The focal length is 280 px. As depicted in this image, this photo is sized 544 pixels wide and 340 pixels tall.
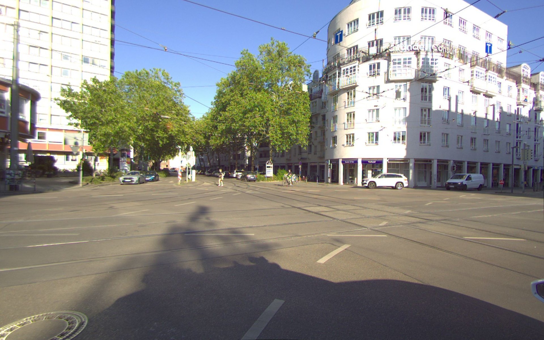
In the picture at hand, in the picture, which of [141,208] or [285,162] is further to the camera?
[285,162]

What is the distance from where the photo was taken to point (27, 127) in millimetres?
25488

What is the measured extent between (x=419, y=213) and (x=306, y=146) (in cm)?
4797

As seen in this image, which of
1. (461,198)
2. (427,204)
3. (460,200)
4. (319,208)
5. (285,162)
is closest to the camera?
(319,208)

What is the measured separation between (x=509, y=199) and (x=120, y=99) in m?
34.3

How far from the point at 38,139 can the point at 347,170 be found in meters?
52.1

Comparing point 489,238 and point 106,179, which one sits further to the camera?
point 106,179

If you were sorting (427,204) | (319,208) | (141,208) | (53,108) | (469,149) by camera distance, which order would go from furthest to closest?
1. (53,108)
2. (469,149)
3. (427,204)
4. (319,208)
5. (141,208)

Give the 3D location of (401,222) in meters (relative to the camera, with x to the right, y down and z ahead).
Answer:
(3.75, 1.43, 8.20)

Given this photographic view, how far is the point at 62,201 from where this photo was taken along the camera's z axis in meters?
11.4

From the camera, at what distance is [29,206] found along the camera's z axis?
980 centimetres

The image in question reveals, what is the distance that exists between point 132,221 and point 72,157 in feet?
185

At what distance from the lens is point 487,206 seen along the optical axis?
484 inches

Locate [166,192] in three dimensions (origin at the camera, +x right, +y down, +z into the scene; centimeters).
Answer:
(-631, 114, 1632)

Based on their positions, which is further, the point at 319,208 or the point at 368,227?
the point at 319,208

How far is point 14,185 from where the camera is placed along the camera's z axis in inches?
699

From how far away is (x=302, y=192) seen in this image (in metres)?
17.4

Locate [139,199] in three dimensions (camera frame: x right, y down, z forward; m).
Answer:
(-6.04, 1.17, 12.53)

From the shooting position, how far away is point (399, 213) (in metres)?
9.88

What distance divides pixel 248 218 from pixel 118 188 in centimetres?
1386

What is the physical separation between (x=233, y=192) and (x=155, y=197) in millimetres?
4775

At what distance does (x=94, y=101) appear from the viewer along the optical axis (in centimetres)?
2913

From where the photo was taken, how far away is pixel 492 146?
4049 centimetres
